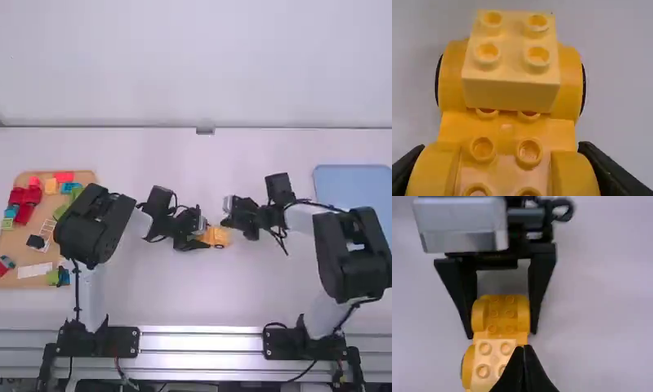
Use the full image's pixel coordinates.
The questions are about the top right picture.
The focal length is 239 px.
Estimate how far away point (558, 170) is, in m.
0.072
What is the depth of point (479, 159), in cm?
7.8
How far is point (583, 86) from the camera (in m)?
0.095
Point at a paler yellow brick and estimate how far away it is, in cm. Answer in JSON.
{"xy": [510, 65], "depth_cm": 7.8}
